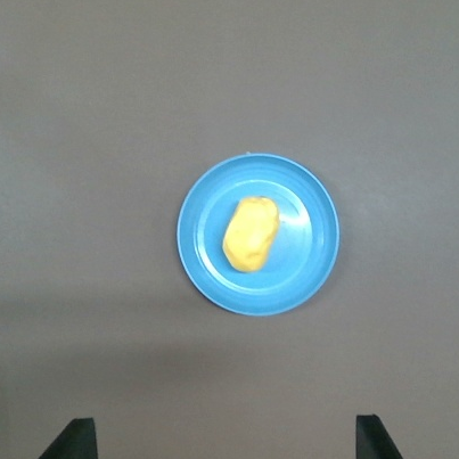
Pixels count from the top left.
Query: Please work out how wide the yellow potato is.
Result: 55 millimeters.
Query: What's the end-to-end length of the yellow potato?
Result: 89 millimeters.
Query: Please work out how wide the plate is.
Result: 196 millimeters.
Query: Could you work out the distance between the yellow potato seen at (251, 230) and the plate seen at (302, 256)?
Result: 86 millimeters.
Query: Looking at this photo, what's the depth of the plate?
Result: 555 millimeters.
